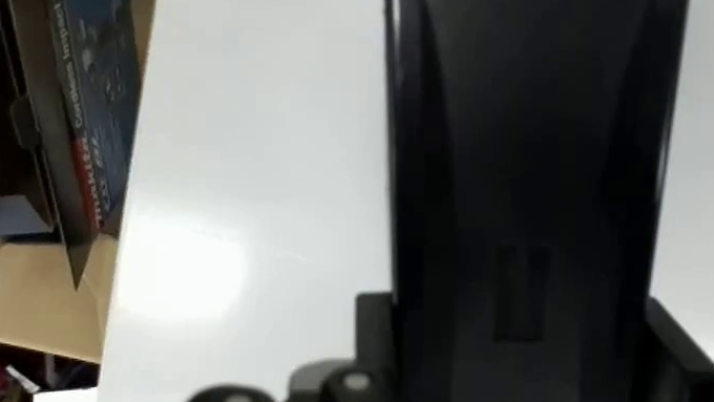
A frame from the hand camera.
The table at pixel (273, 86): more than 40 centimeters from the lens or not? Answer yes or no. -> no
Work out how far pixel (588, 260) is from the camera's viewpoint. -> I'd say 14.2 centimeters.
Range to pixel (35, 300)? -> Somewhere near 99.3 centimeters.
